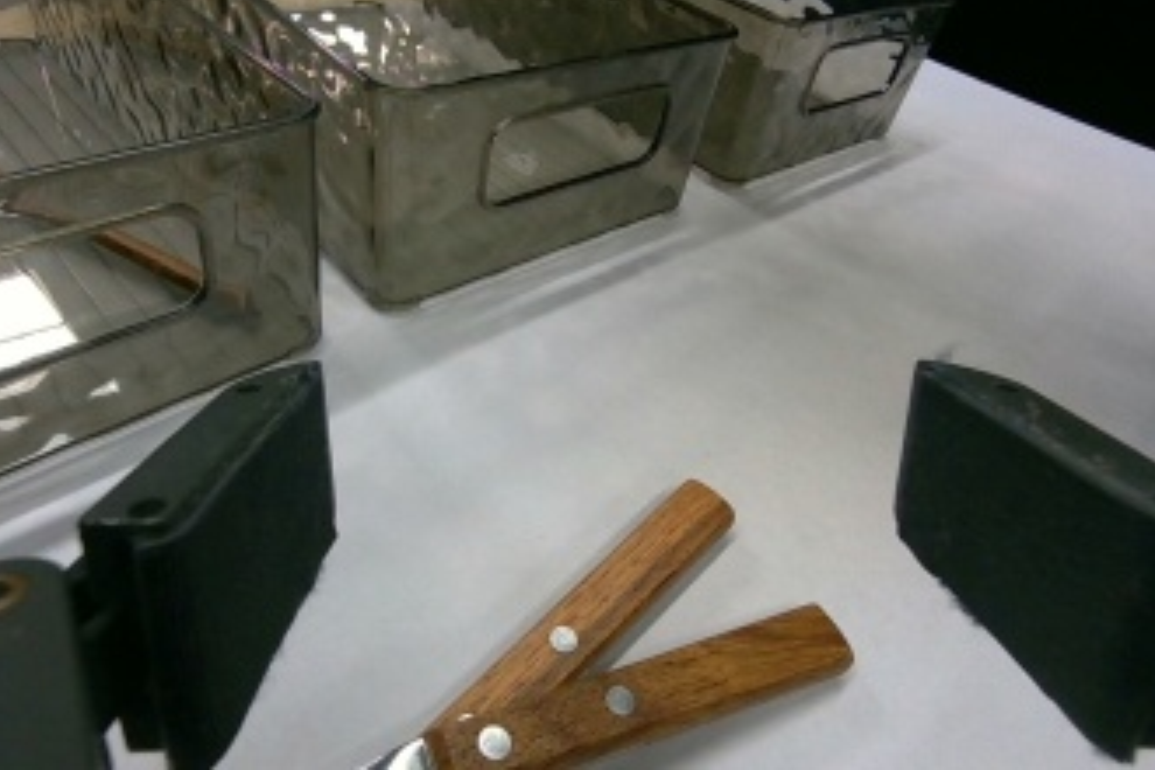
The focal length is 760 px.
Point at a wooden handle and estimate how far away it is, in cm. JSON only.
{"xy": [684, 530], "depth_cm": 18.9}
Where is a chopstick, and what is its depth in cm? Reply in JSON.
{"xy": [155, 260], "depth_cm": 23.4}
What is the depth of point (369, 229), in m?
0.231
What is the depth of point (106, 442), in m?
0.192
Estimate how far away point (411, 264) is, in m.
0.238
